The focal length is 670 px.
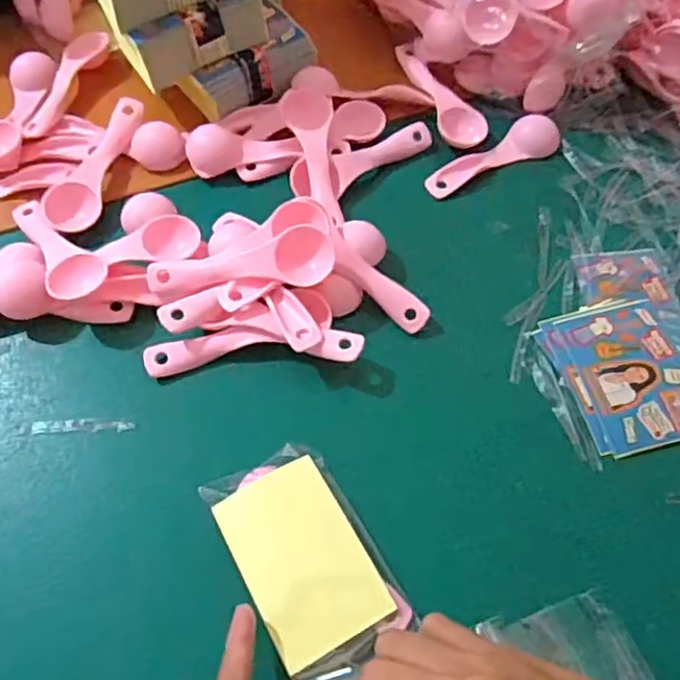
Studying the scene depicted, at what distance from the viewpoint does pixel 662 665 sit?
330mm

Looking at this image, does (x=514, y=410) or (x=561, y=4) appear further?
(x=561, y=4)

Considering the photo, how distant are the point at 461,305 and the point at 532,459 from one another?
109 millimetres

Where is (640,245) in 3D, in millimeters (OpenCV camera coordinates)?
(208, -65, 461)

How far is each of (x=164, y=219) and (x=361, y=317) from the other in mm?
145

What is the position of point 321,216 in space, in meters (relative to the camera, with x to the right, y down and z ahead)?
(-0.011, -0.078, 0.419)

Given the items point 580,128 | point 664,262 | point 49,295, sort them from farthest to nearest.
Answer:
point 580,128 → point 664,262 → point 49,295

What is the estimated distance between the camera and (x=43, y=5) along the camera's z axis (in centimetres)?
51.1

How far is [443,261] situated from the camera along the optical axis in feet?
1.480

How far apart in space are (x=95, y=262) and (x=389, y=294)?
183 mm

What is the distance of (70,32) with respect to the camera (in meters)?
0.517

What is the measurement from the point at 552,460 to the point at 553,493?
0.019 m

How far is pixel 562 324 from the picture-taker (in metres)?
0.425

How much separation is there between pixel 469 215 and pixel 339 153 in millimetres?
102

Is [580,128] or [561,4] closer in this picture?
[561,4]

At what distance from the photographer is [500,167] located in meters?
0.486

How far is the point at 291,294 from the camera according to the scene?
1.316 feet

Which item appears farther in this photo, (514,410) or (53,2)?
(53,2)

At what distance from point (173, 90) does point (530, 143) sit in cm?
27.2

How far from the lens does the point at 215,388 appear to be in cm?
40.7

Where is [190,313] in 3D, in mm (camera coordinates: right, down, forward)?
(-89, -16, 397)

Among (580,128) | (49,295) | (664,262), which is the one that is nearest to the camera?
(49,295)

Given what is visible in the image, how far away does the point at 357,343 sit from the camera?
0.390 m
